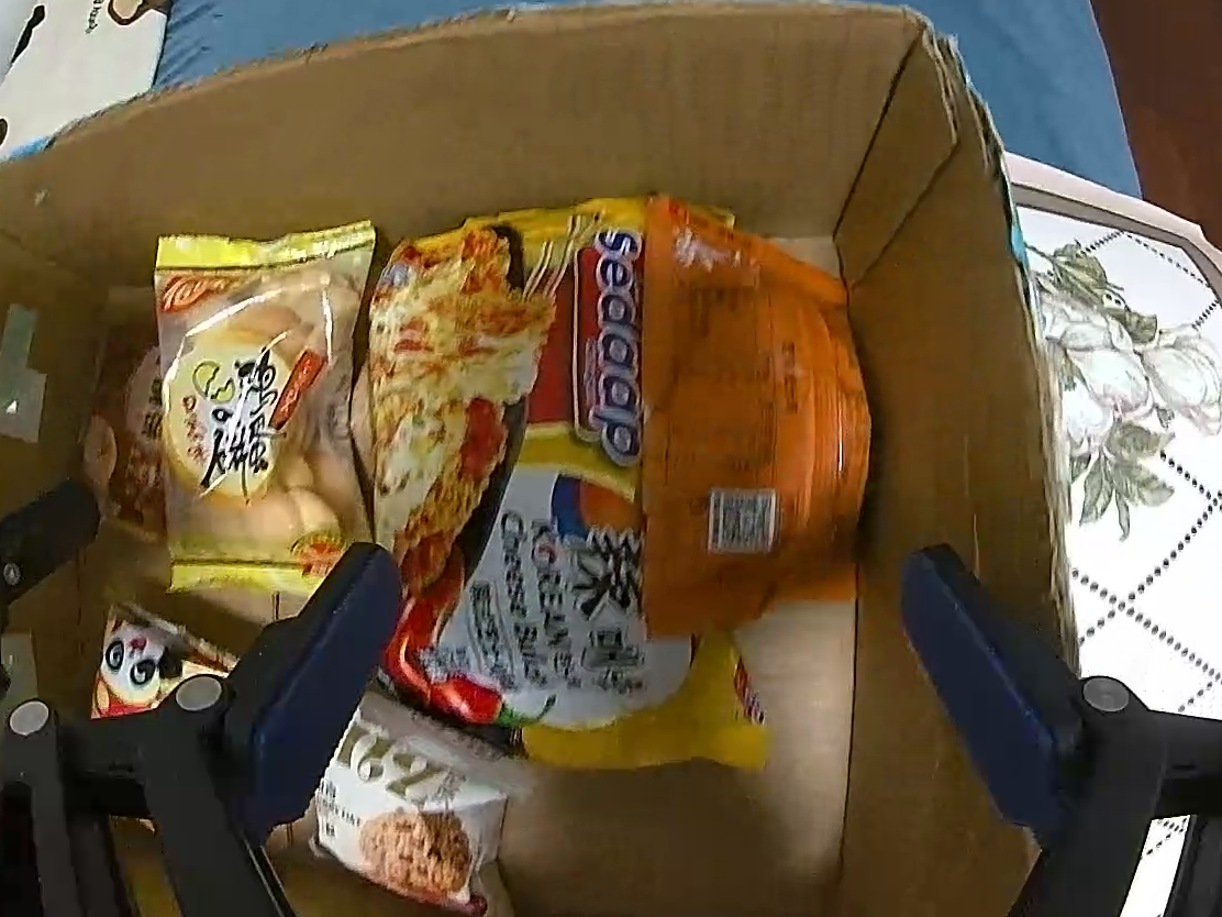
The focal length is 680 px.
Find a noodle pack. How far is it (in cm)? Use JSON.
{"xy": [489, 410], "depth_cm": 17.5}
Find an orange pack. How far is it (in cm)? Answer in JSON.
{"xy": [748, 410], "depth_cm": 16.3}
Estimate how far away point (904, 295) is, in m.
0.16
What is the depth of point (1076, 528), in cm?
18.5
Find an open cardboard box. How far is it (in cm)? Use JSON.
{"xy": [457, 113], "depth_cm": 15.4}
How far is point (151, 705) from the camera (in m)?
0.15
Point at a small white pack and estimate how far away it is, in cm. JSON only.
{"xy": [407, 833], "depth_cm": 14.3}
